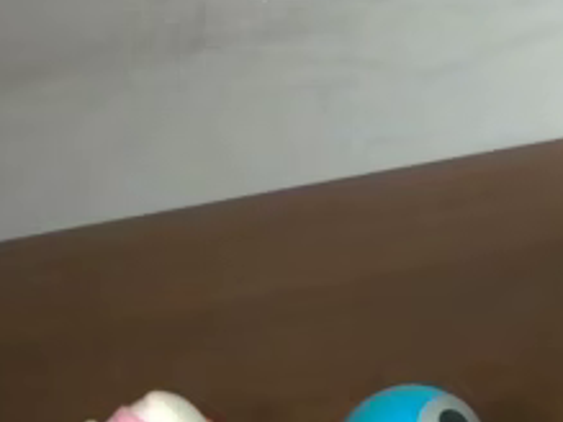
### Depth order question: does point <201, 127> come after point <546, 356> going away from the camera?
yes

### Can you tell me which is farther away, point <222, 27> or point <404, 405>?
point <222, 27>

### Can you tell how much farther the camera is from point <533, 135> than from point <196, 374> in cm?
14.7 centimetres

